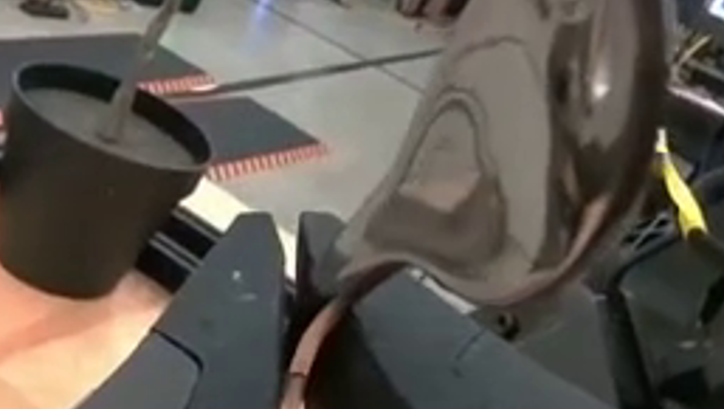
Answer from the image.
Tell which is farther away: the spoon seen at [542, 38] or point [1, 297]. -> point [1, 297]
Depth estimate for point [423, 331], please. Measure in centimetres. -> 7.7
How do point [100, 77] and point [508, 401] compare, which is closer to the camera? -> point [508, 401]
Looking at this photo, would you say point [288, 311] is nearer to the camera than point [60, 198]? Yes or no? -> yes
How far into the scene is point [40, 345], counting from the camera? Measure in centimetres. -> 45.2
